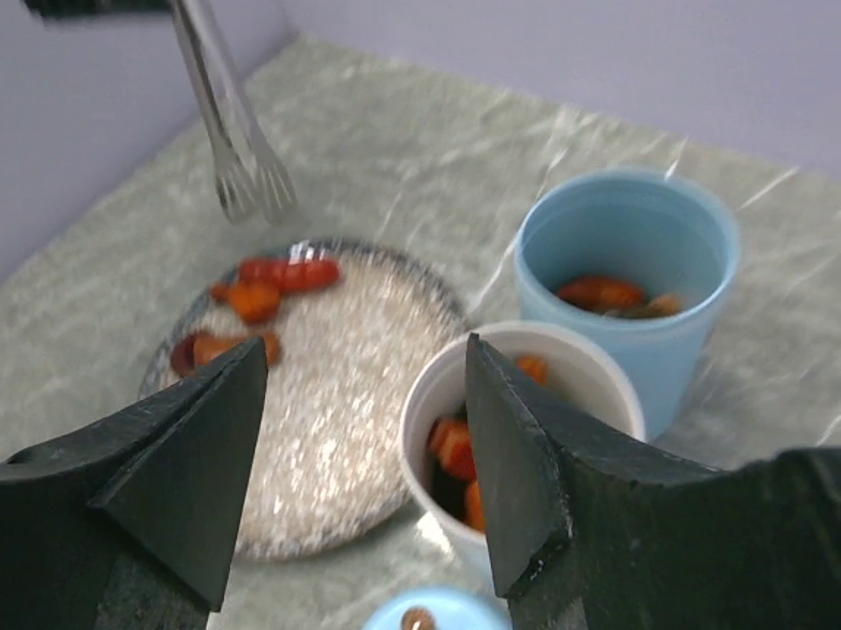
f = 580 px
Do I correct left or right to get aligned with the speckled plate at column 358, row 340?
left
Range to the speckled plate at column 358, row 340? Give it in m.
0.473
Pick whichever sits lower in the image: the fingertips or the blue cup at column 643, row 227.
the fingertips
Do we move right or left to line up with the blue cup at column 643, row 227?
right
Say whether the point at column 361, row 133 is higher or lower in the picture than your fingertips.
higher
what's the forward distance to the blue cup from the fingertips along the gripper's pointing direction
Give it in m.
0.166
